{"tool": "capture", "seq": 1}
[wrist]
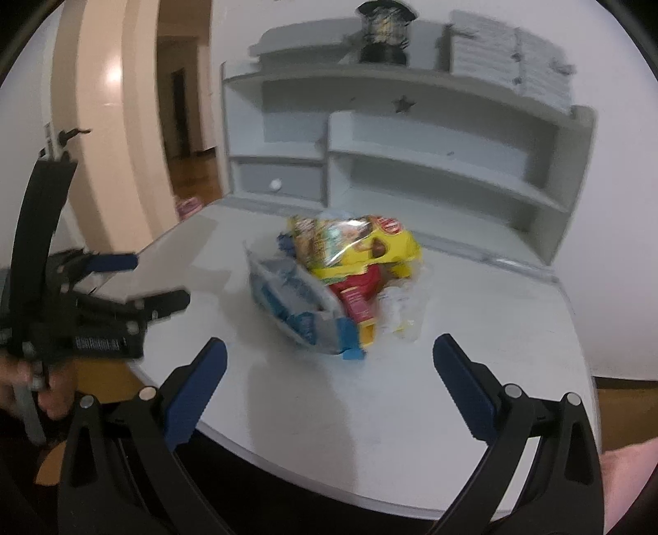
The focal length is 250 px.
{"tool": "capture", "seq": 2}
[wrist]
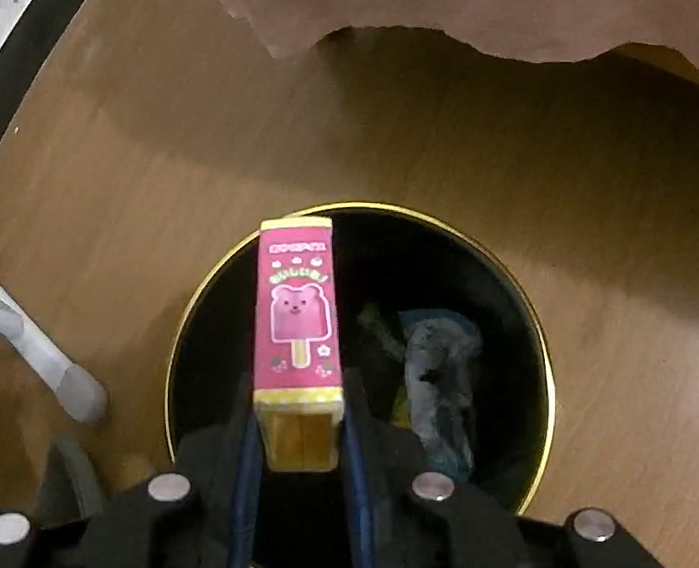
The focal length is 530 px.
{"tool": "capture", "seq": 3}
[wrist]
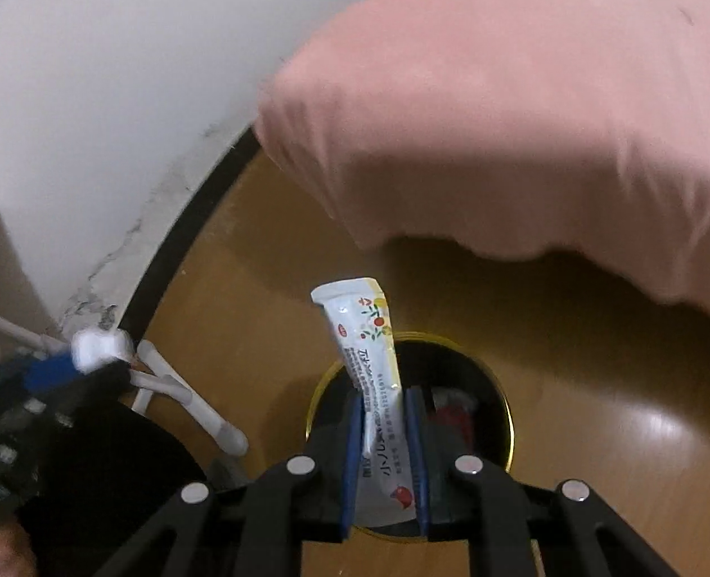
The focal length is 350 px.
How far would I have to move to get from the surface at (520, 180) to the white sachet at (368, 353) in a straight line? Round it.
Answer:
approximately 27 cm
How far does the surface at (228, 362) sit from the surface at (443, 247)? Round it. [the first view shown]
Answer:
approximately 38 cm
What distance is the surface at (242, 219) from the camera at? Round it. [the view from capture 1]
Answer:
approximately 48 cm
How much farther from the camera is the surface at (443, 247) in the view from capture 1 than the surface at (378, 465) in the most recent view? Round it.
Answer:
29 cm
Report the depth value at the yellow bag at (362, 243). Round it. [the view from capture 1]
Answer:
approximately 28 cm
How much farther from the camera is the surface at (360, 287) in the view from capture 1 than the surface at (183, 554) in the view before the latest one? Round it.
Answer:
22 cm
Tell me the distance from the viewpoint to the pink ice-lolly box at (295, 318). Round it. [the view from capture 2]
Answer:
approximately 11 cm
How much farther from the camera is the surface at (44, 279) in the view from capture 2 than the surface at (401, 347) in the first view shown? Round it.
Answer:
45 cm
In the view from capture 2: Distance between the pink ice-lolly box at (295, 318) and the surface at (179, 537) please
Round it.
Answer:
approximately 5 cm
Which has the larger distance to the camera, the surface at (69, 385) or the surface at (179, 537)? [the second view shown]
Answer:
the surface at (69, 385)
